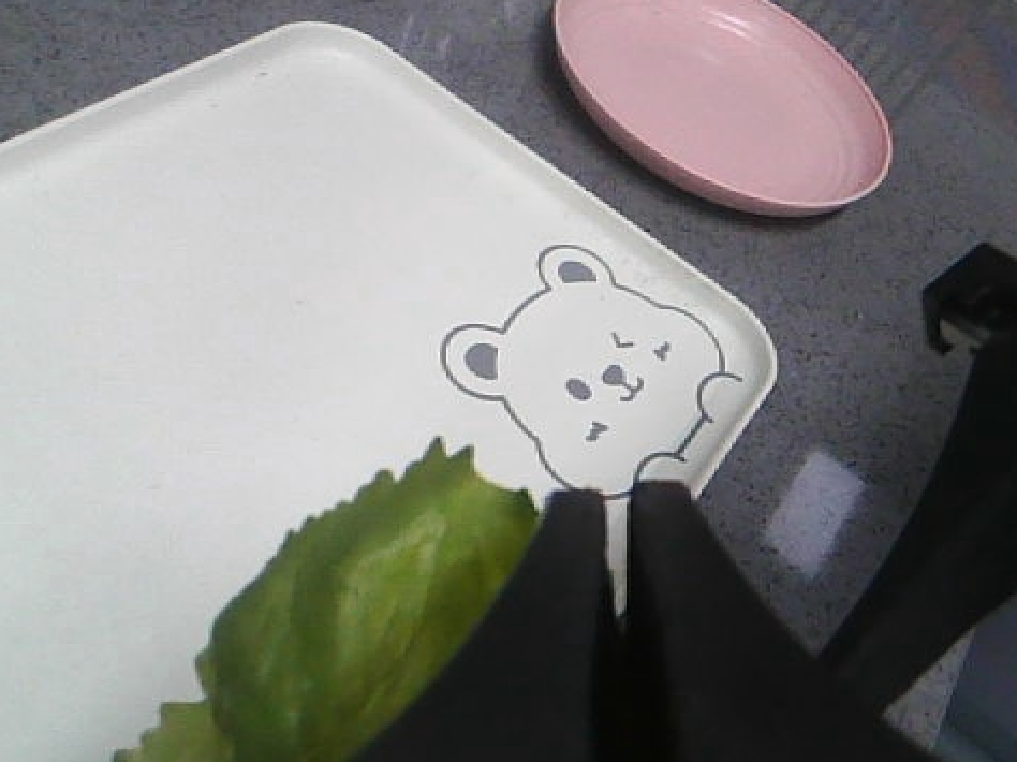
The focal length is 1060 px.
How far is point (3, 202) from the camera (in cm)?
37.4
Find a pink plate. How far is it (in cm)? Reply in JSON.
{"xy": [715, 89], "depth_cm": 59.4}
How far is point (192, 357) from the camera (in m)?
0.36
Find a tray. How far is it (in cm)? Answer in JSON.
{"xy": [277, 269], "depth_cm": 39.8}
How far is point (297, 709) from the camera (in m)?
0.12
